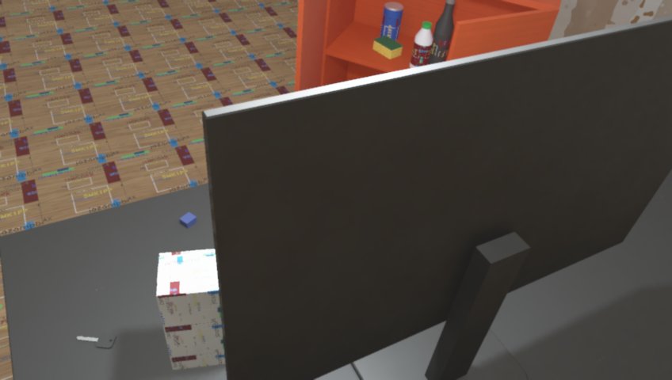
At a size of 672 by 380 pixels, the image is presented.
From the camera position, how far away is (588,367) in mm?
792

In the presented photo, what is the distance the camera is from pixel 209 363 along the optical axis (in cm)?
73.6

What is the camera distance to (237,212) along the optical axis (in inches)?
14.29

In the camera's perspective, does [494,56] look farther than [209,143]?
Yes

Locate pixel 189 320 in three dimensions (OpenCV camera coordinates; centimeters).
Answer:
(-18.0, 16.0, 66.0)

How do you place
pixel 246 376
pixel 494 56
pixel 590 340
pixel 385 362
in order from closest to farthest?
pixel 494 56
pixel 246 376
pixel 385 362
pixel 590 340

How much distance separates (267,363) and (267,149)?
10.38 inches

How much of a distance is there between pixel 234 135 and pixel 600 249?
2.091 feet

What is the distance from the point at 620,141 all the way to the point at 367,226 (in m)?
0.315

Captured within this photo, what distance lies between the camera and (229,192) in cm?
34.8

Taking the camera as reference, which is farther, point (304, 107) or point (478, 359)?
point (478, 359)

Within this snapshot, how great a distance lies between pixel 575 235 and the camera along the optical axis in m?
0.686

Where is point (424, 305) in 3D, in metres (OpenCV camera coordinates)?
(0.099, 0.131, 0.604)

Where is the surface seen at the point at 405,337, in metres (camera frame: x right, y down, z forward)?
(0.082, 0.175, 0.636)

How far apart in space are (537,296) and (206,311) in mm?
540

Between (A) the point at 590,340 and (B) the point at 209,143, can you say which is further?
(A) the point at 590,340

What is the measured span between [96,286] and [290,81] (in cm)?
219.7

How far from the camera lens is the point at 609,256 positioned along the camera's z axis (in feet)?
3.163

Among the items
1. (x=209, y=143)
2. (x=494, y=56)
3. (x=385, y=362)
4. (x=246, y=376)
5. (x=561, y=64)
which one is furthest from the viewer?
(x=385, y=362)

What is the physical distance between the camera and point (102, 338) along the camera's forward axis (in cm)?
75.3

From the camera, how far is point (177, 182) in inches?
87.84

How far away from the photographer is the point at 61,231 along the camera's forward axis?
89.2cm

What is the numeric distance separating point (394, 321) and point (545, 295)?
1.335 ft
